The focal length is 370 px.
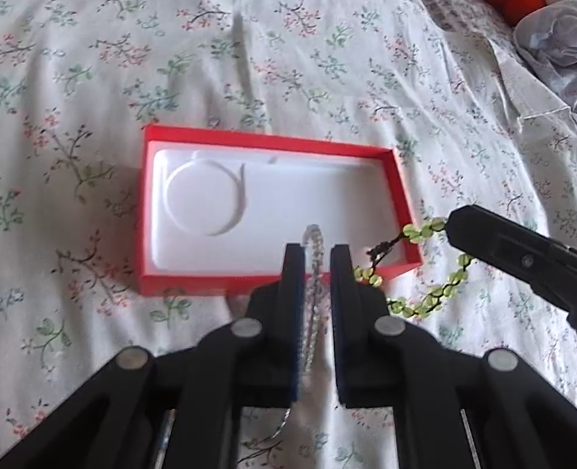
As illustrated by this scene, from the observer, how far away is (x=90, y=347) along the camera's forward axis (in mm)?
195

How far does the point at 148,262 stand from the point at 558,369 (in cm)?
45.6

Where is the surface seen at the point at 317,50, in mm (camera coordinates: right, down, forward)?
(32, -208, 380)

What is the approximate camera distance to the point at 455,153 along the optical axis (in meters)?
0.394

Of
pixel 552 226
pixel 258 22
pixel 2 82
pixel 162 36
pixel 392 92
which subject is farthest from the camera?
pixel 552 226

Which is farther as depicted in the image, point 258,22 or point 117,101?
point 258,22

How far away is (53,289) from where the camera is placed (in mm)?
195

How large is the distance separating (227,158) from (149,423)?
191 millimetres

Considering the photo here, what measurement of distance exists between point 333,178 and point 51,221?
0.647ft

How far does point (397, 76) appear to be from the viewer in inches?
16.59

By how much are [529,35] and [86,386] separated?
0.850m

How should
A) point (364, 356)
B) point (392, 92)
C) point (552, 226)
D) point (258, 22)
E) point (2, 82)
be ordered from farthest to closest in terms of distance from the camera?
point (552, 226), point (392, 92), point (258, 22), point (2, 82), point (364, 356)

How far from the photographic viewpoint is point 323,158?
0.836 ft

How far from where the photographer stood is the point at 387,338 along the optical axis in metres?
0.077

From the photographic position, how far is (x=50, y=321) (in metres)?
0.189

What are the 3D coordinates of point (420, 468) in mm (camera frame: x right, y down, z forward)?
(19, 39, 48)

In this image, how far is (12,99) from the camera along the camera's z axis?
209mm

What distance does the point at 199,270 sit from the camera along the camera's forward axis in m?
0.207

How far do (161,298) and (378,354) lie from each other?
0.181 meters

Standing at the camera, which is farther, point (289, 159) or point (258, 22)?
point (258, 22)

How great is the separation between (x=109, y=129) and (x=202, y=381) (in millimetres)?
232

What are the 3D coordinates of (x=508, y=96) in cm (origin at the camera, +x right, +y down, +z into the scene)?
(36.3, -21.3, 49.6)

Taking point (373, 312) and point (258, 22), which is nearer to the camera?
point (373, 312)
